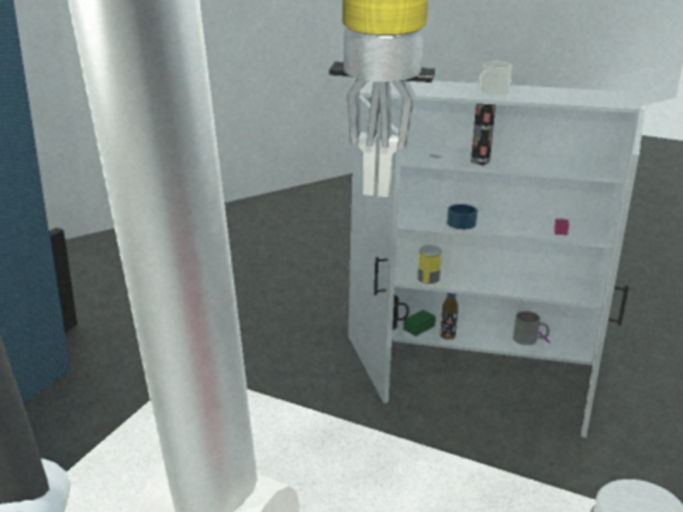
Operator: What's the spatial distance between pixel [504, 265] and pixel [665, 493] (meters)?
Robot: Approximately 2.18 m.
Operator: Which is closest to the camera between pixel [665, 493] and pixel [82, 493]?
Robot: Pixel [665, 493].
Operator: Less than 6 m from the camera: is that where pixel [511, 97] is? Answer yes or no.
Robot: Yes.
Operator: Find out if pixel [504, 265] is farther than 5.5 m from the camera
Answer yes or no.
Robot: No.
